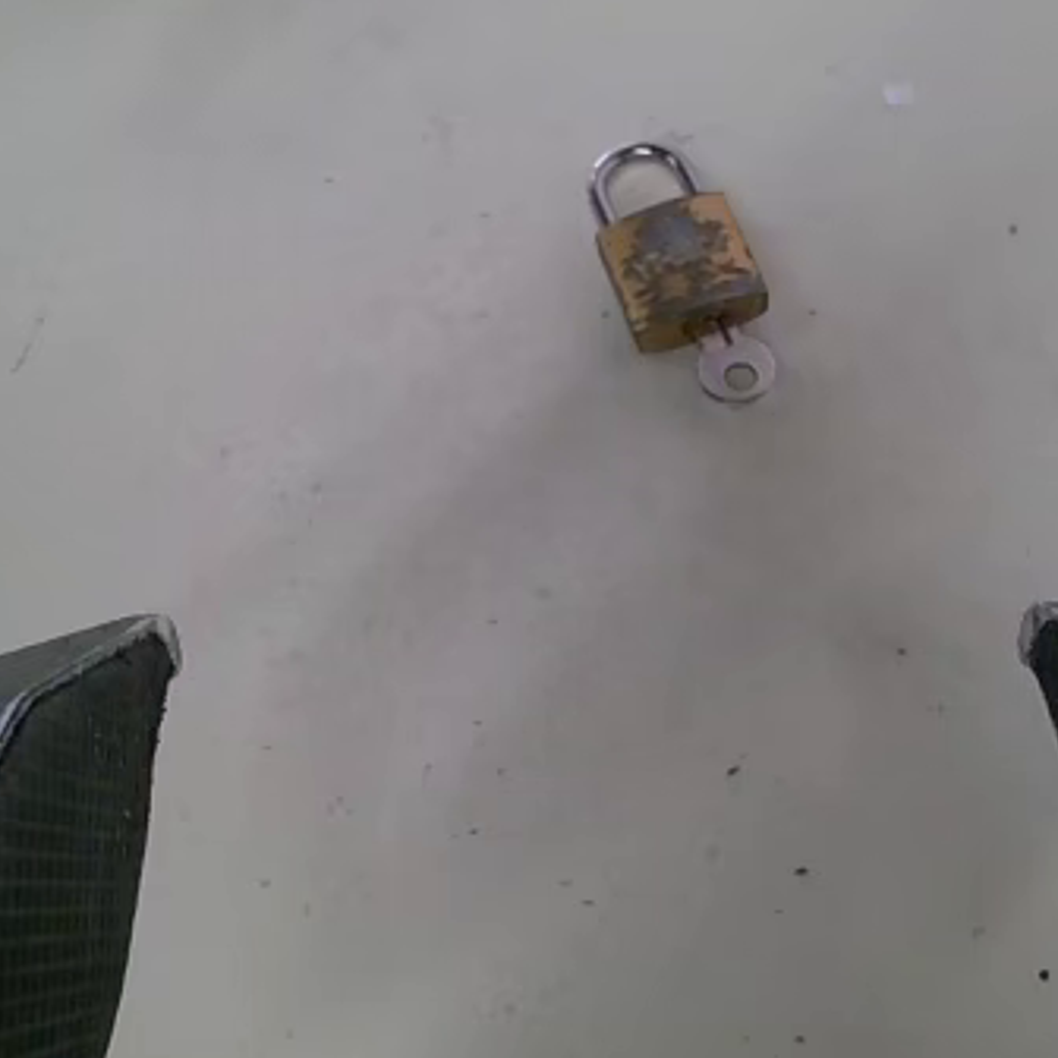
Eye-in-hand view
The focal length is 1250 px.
### Any idea how wide the padlock is?
0.9 inches

### How much distance separates the camera from the padlock?
A. 7.9 inches
B. 5.1 inches
A

